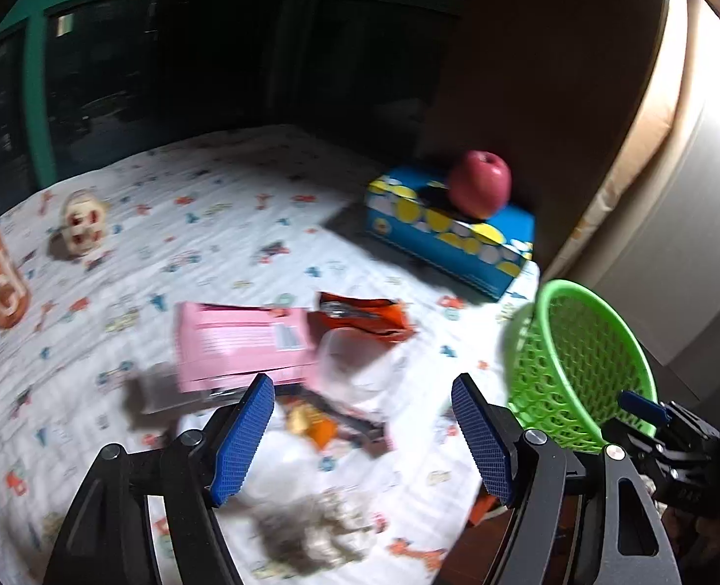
Operator: Can you estimate how far point [198, 360] is from the orange wrapper located at [367, 316]?
a. 0.221 meters b. 0.137 meters
Robot: b.
Operator: Find the distance between the patterned cloth located at [224, 221] and the blue tissue box located at [449, 235].
a. 0.503 meters b. 0.313 meters
Robot: b.
Operator: Let me know the depth of the red apple located at [480, 182].
a. 0.316 meters b. 0.151 meters
Robot: a.
Operator: Tell me the distance from the camera to the blue tissue box located at [449, 235].
a. 0.722 meters b. 0.357 meters
Robot: b.
Operator: does the orange wrapper located at [367, 316] sit closer to the lens than point [501, 133] does
a. No b. Yes
Robot: b.
